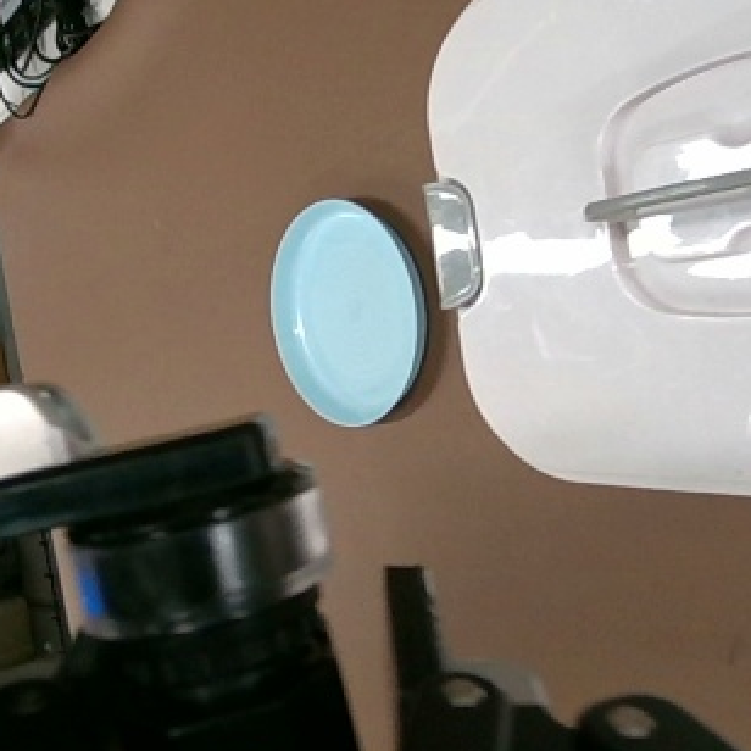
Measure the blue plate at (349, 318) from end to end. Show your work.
True size ~ 18.0 cm
Opposite edges: (348, 203), (348, 425)
Apparent size = 425 - 203 = 222 px
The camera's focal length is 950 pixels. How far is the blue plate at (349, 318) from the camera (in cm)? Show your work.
Distance = focal length * true size / apparent size = 950 * 18.0 / 222 = 77.0 cm
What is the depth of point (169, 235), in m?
0.996
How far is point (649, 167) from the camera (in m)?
0.388
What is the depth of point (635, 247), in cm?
39.6
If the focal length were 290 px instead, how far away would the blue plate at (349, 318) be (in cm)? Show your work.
Distance = focal length * true size / apparent size = 290 * 18.0 / 222 = 23.5 cm
